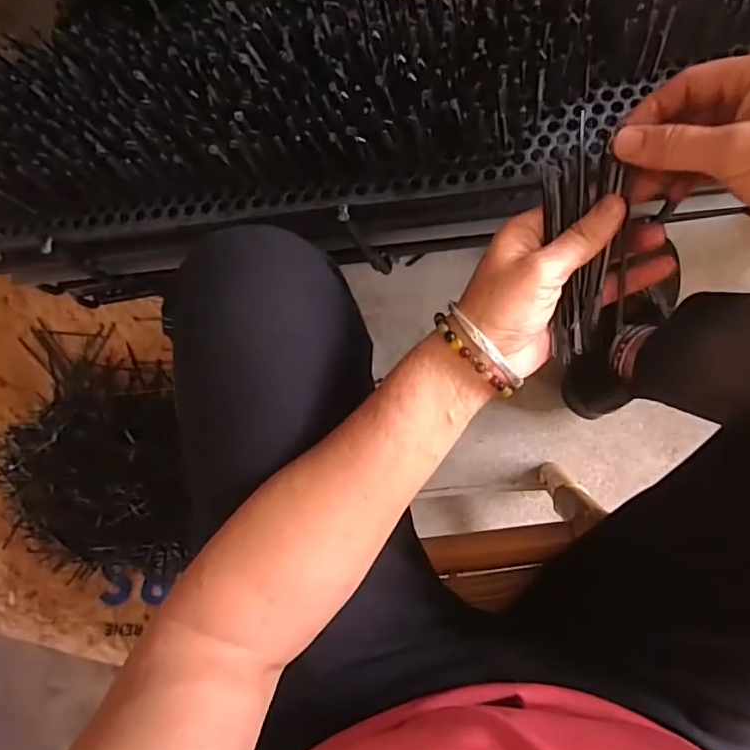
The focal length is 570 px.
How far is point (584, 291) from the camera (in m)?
0.307
